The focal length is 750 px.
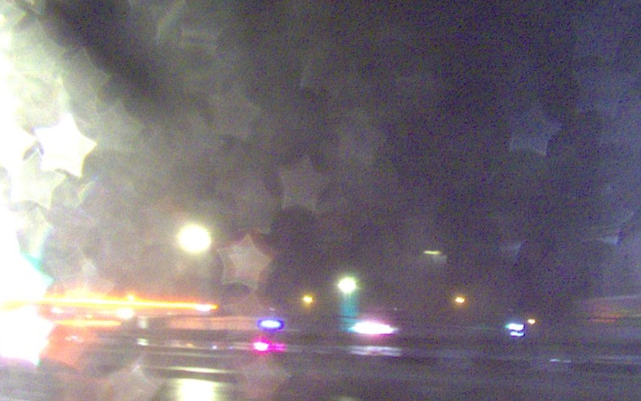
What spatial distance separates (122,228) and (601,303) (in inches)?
854

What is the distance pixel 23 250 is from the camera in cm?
2567

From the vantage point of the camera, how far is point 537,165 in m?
16.2

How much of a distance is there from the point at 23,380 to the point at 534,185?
39.7ft

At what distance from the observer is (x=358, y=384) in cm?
1565

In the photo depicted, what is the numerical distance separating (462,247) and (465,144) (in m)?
2.29

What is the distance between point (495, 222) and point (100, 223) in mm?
11404

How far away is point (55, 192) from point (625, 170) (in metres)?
13.9

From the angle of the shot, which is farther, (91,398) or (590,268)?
(590,268)

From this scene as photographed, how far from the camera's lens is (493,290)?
1791 inches

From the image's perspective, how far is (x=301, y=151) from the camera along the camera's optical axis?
7.31 meters

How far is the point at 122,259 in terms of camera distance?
2160 cm

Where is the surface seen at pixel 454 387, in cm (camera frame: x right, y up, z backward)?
(262, -353, -1453)

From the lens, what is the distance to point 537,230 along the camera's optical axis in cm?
1693

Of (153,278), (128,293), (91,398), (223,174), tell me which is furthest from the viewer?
(128,293)

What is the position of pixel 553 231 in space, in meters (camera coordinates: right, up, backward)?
(4.63, -0.62, -15.20)

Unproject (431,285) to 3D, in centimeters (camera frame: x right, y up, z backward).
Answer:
(608, -452, -4113)

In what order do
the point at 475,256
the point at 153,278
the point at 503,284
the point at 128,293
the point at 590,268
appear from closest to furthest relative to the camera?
the point at 153,278 → the point at 475,256 → the point at 128,293 → the point at 590,268 → the point at 503,284

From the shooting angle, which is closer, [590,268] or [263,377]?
[263,377]

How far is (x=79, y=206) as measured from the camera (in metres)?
22.6

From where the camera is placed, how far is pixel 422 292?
41.3m

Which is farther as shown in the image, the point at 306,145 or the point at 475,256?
the point at 475,256

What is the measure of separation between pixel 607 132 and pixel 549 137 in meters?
1.09
